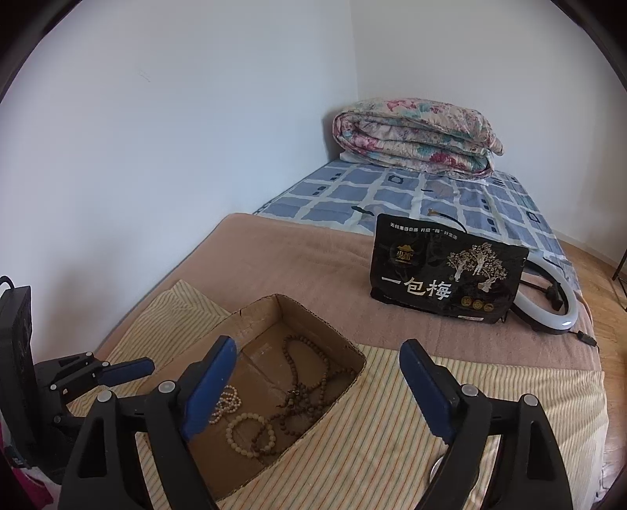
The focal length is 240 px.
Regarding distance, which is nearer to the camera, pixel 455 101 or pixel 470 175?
pixel 470 175

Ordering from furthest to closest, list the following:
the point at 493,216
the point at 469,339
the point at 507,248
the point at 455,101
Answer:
the point at 455,101 > the point at 493,216 > the point at 469,339 > the point at 507,248

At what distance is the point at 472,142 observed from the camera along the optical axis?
0.71 meters

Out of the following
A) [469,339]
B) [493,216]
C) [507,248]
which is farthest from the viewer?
[493,216]

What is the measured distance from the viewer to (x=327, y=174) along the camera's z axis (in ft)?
3.04

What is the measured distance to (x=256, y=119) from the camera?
59.3cm

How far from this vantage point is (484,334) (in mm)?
310

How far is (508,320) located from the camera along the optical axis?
0.32 meters

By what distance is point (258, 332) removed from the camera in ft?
1.12

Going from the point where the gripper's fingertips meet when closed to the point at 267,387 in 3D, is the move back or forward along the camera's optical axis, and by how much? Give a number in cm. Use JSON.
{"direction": "forward", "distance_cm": 15.4}

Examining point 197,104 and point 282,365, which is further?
point 197,104

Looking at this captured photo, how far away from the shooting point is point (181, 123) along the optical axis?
0.40m

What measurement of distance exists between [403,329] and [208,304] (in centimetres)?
33.2

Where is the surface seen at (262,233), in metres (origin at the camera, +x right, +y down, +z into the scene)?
(-0.126, -0.092, 0.560)

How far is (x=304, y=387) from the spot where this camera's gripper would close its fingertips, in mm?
184

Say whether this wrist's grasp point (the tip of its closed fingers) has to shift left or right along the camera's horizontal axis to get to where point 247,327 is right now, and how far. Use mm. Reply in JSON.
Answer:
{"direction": "left", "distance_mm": 97}

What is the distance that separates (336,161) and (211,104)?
0.73 meters

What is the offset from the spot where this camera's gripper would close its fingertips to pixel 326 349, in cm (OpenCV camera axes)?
(1.3, 6.5, 17.8)

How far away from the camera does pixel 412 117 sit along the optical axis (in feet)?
2.46

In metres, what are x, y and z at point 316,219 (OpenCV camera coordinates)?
(0.001, -0.140, 0.625)

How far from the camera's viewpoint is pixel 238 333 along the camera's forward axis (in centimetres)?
31.7

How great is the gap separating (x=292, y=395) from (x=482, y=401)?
0.25m

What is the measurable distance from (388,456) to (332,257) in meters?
0.37

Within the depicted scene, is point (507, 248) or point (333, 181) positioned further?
point (333, 181)

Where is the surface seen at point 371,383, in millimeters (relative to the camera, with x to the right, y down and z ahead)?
(71, 143, 281)

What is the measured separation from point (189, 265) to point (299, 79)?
763 millimetres

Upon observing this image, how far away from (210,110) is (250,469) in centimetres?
69.0
